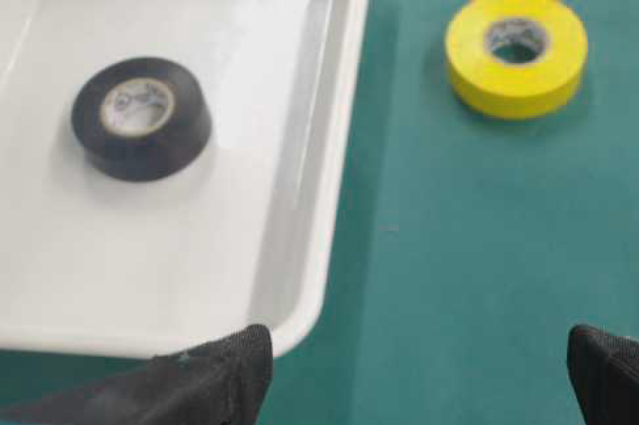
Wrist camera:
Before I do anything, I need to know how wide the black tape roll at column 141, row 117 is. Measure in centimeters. Around 6.4 centimeters, I'd say.
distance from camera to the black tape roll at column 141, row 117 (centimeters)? About 43.8 centimeters.
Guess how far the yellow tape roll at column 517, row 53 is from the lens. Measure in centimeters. It's about 46.1 centimeters away.
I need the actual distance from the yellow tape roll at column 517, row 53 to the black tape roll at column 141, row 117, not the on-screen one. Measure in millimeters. It's about 206 millimeters.
